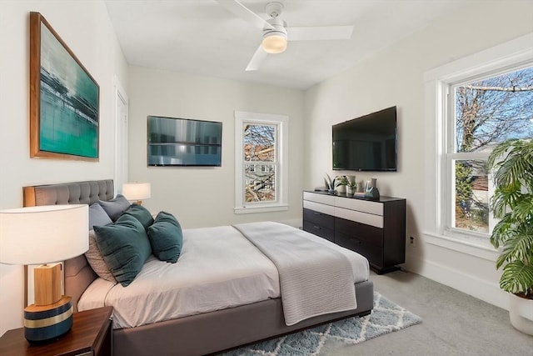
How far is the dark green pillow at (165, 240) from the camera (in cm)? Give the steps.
Edge pixels: (165, 211), (165, 261)
True size ≈ 35.7 cm
Size in the image = 261 - 211 = 50 px
Focal length ≈ 260 px
Distance = focal length * true size / size in the image = 260 * 35.7 / 50 = 185.6 cm
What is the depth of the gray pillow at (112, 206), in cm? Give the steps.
Edge pixels: (98, 200), (115, 221)
True size ≈ 21.7 cm
Size in the image = sqrt((115 - 98)^2 + (221 - 200)^2) = 27 px
Distance = focal length * true size / size in the image = 260 * 21.7 / 27 = 209.0 cm
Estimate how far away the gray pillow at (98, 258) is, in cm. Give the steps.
Edge pixels: (90, 230), (113, 283)
True size ≈ 33.9 cm
Size in the image = sqrt((113 - 90)^2 + (283 - 230)^2) = 58 px
Distance = focal length * true size / size in the image = 260 * 33.9 / 58 = 152.0 cm
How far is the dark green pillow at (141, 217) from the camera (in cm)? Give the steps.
Edge pixels: (129, 206), (152, 223)
True size ≈ 23.9 cm
Size in the image = sqrt((152 - 129)^2 + (223 - 206)^2) = 29 px
Distance = focal length * true size / size in the image = 260 * 23.9 / 29 = 214.3 cm
